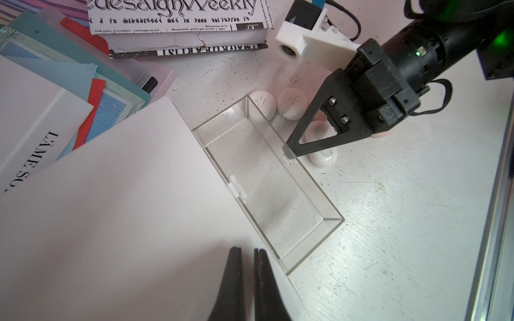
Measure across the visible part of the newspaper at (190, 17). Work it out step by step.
Real span ≈ 24.9 cm
Edges: (89, 17), (271, 17)
Span in the image = 271 - 89 = 182 px
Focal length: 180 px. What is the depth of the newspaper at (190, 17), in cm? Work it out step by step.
Depth = focal length · real span / span in the image = 180 · 24.9 / 182 = 24.6 cm
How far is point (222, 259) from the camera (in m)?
0.101
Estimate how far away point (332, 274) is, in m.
0.227
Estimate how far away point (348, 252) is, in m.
0.235
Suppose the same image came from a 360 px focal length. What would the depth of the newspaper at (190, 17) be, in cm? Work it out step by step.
Depth = focal length · real span / span in the image = 360 · 24.9 / 182 = 49.3 cm
